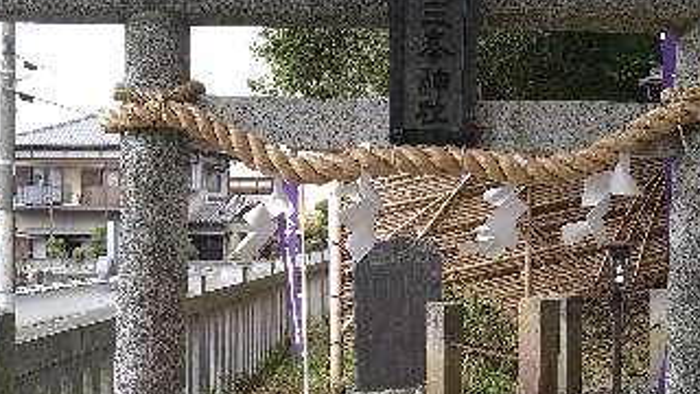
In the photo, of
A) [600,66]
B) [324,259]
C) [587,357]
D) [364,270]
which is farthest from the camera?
[324,259]

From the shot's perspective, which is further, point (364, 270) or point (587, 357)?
point (587, 357)

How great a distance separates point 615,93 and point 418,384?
6996mm

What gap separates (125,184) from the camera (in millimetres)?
3387

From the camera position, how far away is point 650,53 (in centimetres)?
1512

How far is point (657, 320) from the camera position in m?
9.33

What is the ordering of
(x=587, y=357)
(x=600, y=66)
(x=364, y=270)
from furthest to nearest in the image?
1. (x=600, y=66)
2. (x=587, y=357)
3. (x=364, y=270)

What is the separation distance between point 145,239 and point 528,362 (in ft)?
15.6

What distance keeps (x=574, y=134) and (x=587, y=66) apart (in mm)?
11436

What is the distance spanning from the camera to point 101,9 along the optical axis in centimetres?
338

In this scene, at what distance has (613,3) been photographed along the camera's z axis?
11.2ft

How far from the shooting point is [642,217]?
13411 millimetres

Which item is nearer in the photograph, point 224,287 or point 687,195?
point 687,195

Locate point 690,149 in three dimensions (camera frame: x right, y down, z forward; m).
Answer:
(1.12, -0.15, 3.38)

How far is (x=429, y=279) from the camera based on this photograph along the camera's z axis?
33.1ft

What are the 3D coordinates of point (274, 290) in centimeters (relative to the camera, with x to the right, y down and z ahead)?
(-107, 132, 1467)

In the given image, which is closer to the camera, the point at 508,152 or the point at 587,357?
the point at 508,152

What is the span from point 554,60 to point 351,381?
551 cm

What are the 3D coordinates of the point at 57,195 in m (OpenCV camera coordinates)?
(-14.61, -0.02, 52.61)

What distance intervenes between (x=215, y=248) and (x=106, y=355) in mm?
44236

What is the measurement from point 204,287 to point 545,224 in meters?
4.18

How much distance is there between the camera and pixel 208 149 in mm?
3464

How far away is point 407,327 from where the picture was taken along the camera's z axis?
10.0 metres
